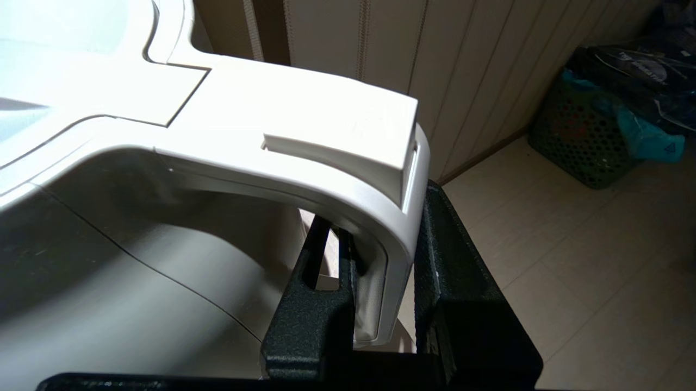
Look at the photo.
Q1. Tell me the distance between the camera and the spot at pixel 673,353. Answer in cm.
A1. ~95.8cm.

Q2. closer to camera: the spot at pixel 373,70 or the spot at pixel 665,347?
A2. The spot at pixel 373,70.

Q3. How far away from the viewer does the spot at pixel 554,303 sit? Answer in cm.
A3. ~102.3cm.

